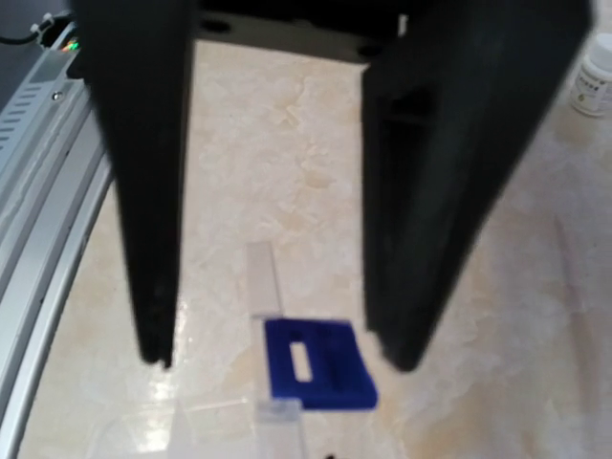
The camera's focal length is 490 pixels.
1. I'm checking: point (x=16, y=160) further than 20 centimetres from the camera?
Yes
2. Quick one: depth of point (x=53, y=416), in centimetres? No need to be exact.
Approximately 22 centimetres
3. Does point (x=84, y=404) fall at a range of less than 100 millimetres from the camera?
No
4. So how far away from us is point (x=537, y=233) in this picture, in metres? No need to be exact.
Approximately 0.28 metres
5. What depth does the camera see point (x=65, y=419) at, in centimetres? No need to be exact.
Approximately 22 centimetres
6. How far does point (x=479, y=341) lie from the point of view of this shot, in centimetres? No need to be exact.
Approximately 24 centimetres
